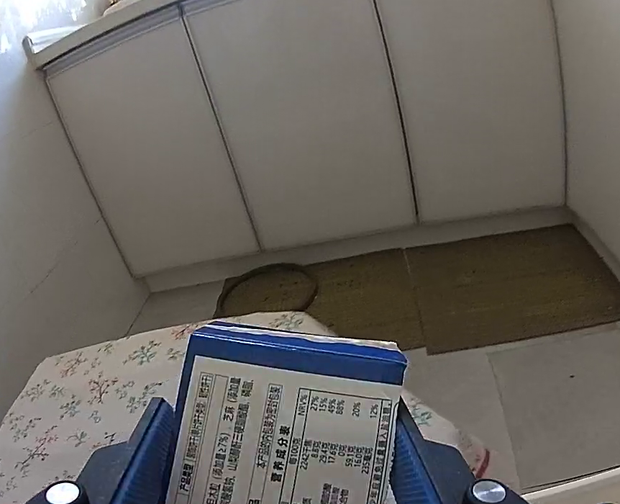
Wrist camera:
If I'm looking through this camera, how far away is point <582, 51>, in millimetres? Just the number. 703
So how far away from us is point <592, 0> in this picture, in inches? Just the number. 23.2
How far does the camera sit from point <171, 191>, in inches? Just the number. 41.4
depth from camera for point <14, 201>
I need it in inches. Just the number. 30.8
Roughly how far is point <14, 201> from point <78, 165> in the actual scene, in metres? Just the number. 0.264
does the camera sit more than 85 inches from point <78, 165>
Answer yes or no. No
